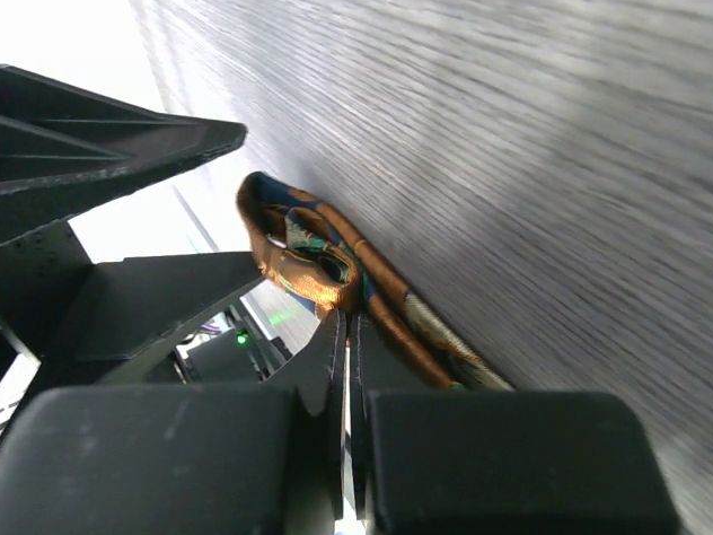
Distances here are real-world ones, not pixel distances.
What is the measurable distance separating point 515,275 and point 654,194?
36mm

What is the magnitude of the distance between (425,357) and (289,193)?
0.260ft

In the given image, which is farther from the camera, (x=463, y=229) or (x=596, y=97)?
(x=463, y=229)

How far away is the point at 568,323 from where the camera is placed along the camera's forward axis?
3.51 inches

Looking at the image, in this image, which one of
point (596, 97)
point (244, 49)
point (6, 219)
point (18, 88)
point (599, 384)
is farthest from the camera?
point (244, 49)

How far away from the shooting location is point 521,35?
71 mm

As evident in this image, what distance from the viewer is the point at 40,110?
0.459 ft

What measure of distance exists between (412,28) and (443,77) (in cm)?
1.3

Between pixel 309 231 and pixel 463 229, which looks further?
pixel 309 231

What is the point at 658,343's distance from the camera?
0.242ft

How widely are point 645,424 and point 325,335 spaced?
0.236 feet

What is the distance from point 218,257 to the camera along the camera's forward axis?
0.189 meters

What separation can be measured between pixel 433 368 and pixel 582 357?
4.4 centimetres

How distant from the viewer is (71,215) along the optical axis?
12.0 centimetres

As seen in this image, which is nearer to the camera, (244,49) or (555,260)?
(555,260)

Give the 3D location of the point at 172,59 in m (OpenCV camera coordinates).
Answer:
(-0.114, -0.129, 0.272)

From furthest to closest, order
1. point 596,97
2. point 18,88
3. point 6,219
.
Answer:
point 18,88, point 6,219, point 596,97

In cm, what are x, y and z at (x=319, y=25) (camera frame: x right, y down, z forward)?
(-1.0, -6.6, 11.9)

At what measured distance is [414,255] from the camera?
0.421 ft

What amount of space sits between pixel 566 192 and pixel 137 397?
0.072 metres

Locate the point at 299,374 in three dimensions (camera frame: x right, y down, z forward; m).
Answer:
(-0.011, 0.021, 0.089)

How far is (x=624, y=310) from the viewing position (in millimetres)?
77

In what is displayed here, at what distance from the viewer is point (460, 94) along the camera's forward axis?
0.088 meters
